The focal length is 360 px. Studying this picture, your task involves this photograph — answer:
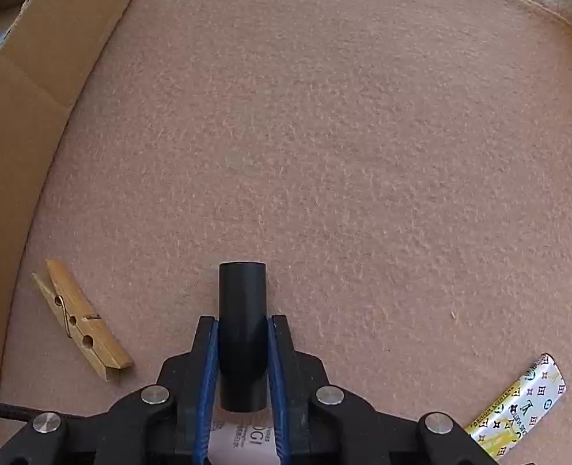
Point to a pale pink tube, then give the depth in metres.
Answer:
(246, 445), 0.103 metres

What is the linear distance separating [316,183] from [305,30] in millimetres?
79

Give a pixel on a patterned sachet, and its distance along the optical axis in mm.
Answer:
[519,404], 103 mm

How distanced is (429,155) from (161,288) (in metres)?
0.120

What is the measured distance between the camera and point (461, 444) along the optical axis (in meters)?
0.060

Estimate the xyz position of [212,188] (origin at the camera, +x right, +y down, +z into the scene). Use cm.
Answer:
(-2.9, -1.7, 13.8)

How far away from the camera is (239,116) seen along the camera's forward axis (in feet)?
0.470

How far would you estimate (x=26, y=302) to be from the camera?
0.438ft

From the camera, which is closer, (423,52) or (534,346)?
(534,346)

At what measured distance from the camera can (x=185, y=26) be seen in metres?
0.156

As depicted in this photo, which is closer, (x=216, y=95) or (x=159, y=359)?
(x=159, y=359)

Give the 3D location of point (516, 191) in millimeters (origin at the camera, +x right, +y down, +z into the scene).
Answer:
(100, -17, 130)

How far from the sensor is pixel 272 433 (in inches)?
4.38

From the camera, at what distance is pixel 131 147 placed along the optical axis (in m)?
0.144

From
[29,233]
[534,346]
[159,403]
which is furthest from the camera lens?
[29,233]

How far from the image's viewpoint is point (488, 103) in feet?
0.453

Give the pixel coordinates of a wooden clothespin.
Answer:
(82, 322)

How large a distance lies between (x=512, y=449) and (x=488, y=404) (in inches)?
1.12

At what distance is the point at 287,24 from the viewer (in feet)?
0.499

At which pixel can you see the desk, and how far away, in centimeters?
(355, 135), 13.8 centimeters

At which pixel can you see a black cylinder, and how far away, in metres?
(241, 313), 0.114 metres

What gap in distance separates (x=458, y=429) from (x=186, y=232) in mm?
114
